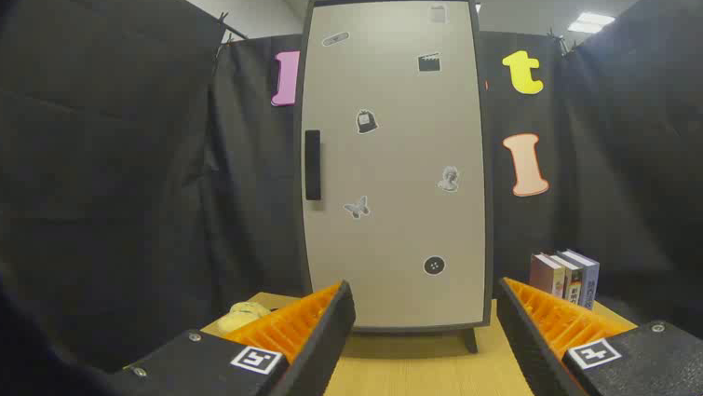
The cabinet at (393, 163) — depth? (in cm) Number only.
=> 55.4
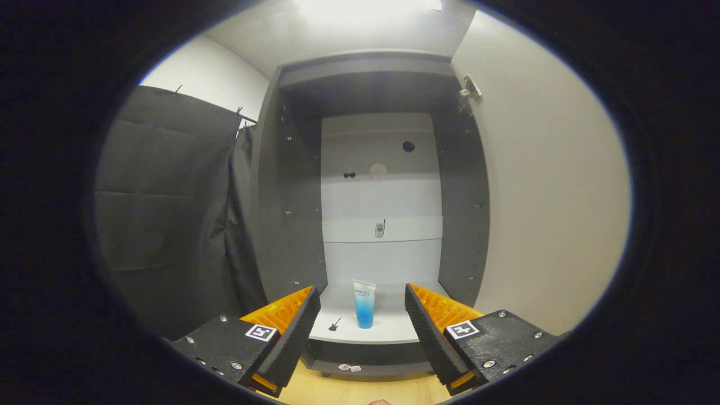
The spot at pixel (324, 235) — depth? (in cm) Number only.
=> 50.8
